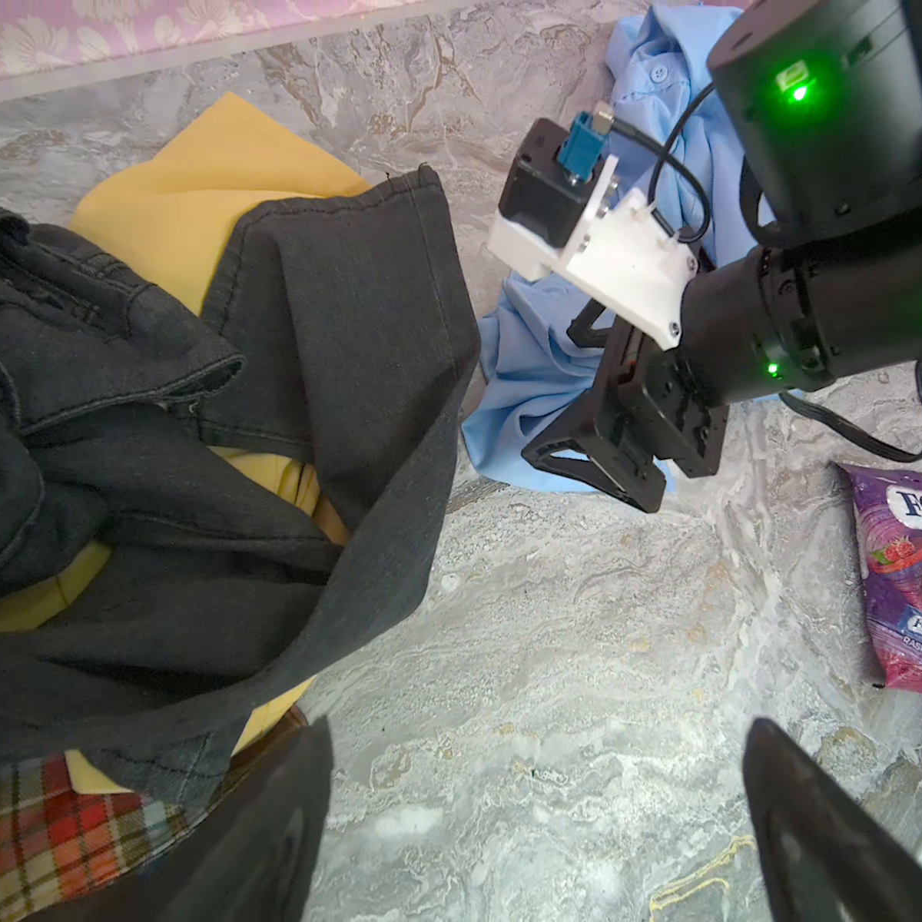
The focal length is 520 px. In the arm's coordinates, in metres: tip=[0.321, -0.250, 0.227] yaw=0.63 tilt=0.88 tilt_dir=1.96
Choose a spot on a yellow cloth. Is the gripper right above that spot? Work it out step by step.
Yellow cloth: at (162, 213)
Where the gripper would land: (425, 698)
Gap right in the image ≈ -0.158 m
Gap up in the image ≈ 0.223 m
Image right, in the arm's axes = (cos(yaw), sin(yaw)) = (cos(0.63), sin(0.63)) = (0.808, 0.589)
Image up, in the arm's axes = (-sin(yaw), cos(yaw)) = (-0.589, 0.808)
Move = gap right × image right + gap up × image up = -0.158 × (0.808, 0.589) + 0.223 × (-0.589, 0.808) = (-0.259, 0.087) m
Goal = tip + move = (0.321, -0.250) + (-0.259, 0.087) = (0.062, -0.163) m
Length of the move = √((-0.259)² + 0.087²) = 0.273 m
Lined up (within 0.02 m)? 0.273 ≥ 0.02, so no
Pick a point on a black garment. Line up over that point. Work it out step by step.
Black garment: at (3, 359)
Where the gripper would land: (425, 698)
Gap right in the image ≈ -0.177 m
Gap up in the image ≈ 0.118 m
Image right, in the arm's axes = (cos(yaw), sin(yaw)) = (cos(0.63), sin(0.63)) = (0.808, 0.589)
Image up, in the arm's axes = (-sin(yaw), cos(yaw)) = (-0.589, 0.808)
Move = gap right × image right + gap up × image up = -0.177 × (0.808, 0.589) + 0.118 × (-0.589, 0.808) = (-0.213, -0.009) m
Goal = tip + move = (0.321, -0.250) + (-0.213, -0.009) = (0.108, -0.259) m
Length of the move = √((-0.213)² + (-0.009)²) = 0.213 m
Lined up to begin with (within 0.02 m)? 0.213 ≥ 0.02, so no
